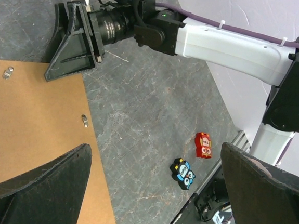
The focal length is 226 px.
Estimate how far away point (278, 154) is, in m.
0.415
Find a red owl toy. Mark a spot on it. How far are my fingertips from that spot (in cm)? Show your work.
Where the fingertips would meet: at (155, 147), depth ≈ 14.9 cm
Red owl toy: at (202, 145), depth ≈ 62.9 cm
Ahead = object depth - fingertip depth = 62.9 - 14.9 = 48.0 cm
Right of the fingertips ≈ 12.7 cm
Down from the fingertips ≈ 5.4 cm
Straight-line distance = sqrt(ahead^2 + right^2 + down^2) = sqrt(48.0^2 + 12.7^2 + 5.4^2) = 49.9 cm
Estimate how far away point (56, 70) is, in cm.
34.9
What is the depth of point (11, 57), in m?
0.356
